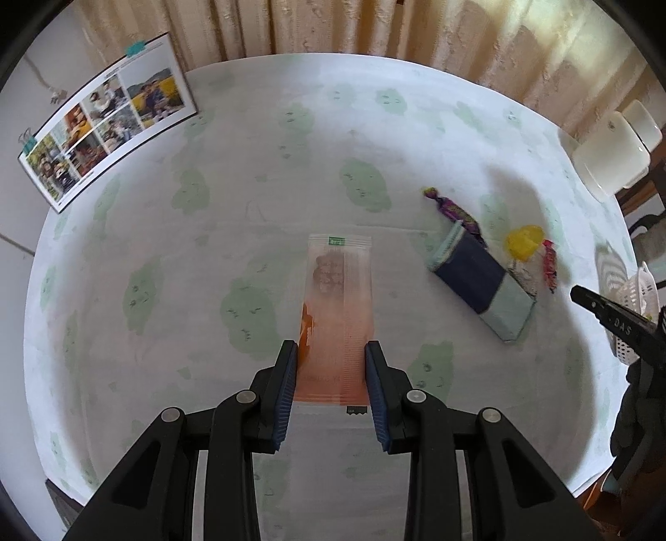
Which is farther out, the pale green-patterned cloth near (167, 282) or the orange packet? The pale green-patterned cloth is further away.
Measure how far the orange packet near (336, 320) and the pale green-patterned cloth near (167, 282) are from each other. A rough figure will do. My estimate is 7 inches.
